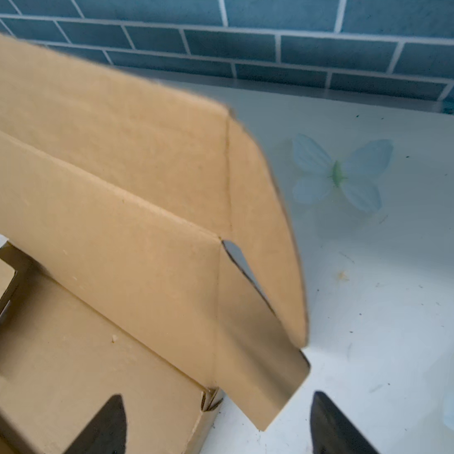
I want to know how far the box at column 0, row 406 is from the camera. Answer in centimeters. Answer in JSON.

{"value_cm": 31.2}

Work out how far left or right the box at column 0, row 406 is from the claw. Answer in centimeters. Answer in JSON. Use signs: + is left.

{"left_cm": 23.5}

